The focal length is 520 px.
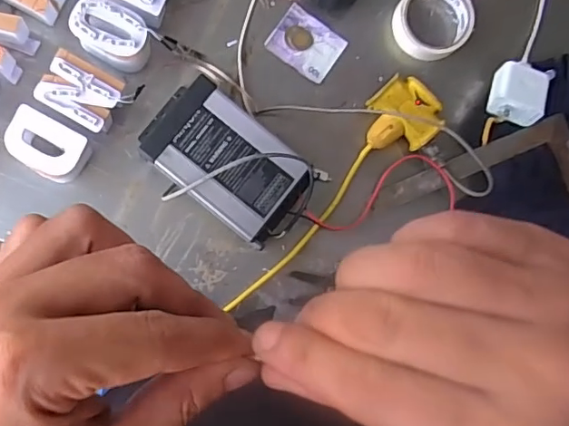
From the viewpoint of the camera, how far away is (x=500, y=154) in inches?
26.41

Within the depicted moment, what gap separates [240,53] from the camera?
640 mm

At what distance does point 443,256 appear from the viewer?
161 mm

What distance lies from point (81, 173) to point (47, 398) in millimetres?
497

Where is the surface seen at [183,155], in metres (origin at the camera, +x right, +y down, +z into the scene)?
(-0.113, -0.063, 0.562)

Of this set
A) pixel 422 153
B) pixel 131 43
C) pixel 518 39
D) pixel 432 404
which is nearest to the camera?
pixel 432 404

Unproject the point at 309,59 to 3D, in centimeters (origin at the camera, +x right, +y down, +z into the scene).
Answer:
(2.6, -19.0, 66.2)

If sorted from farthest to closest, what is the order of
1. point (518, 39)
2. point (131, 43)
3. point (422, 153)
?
1. point (518, 39)
2. point (422, 153)
3. point (131, 43)

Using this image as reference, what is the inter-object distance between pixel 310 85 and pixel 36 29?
34.0 cm

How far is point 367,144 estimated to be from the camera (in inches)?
25.71

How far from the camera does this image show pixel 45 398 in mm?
135

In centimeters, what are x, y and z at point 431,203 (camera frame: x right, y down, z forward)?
(17.4, -1.1, 67.1)

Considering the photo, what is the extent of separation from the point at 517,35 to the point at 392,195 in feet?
0.897

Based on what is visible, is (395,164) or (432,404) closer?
(432,404)

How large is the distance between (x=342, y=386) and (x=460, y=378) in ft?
0.108

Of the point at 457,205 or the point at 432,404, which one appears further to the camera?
the point at 457,205

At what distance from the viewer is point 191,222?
60.6cm

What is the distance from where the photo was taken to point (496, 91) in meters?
0.669

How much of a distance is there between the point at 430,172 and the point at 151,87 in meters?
0.351

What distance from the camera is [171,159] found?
0.561 meters

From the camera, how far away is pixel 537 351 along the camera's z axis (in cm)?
14.6

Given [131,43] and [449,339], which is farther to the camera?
[131,43]

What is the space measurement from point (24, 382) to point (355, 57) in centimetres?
61.6
